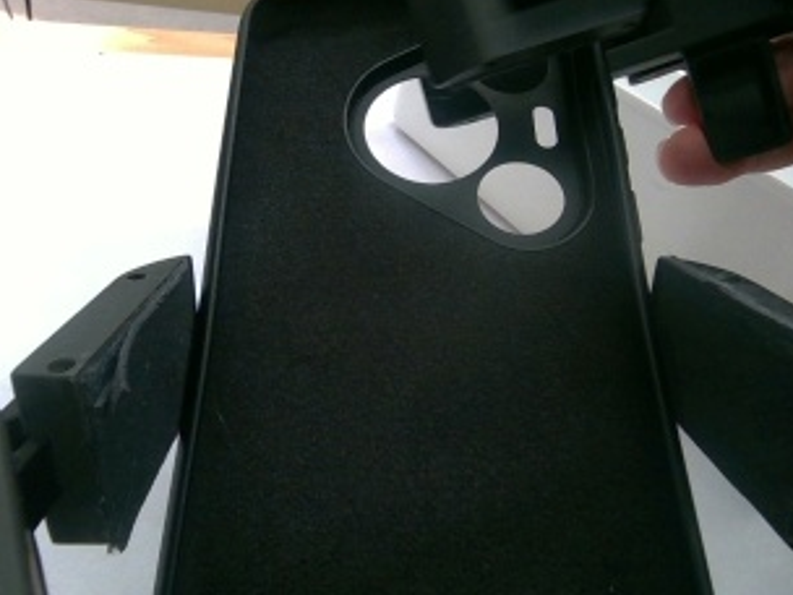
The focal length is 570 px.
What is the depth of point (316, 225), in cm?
9.7
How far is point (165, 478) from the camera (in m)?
0.159
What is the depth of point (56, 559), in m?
0.138
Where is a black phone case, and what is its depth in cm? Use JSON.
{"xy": [429, 437], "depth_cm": 8.2}
